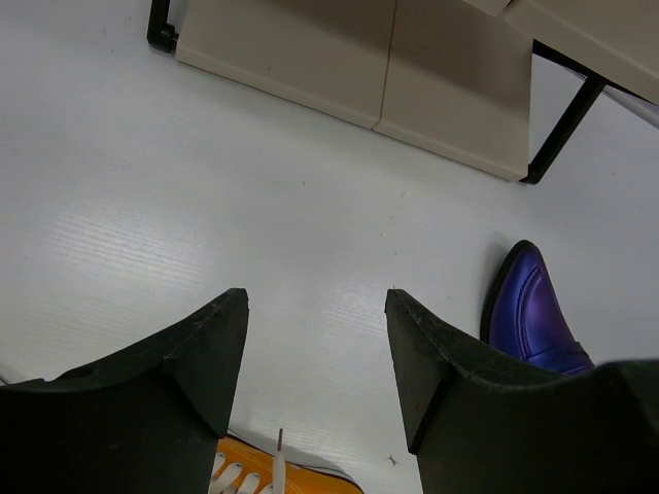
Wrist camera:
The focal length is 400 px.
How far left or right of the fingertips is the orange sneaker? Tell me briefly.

That's 2.7 in left.

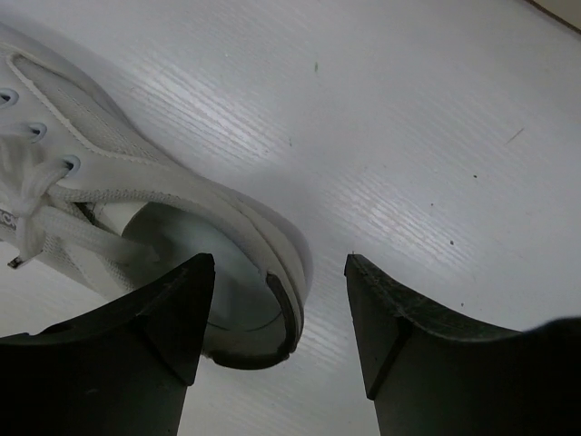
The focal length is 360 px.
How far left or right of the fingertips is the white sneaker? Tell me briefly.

That's 2.5 in left.

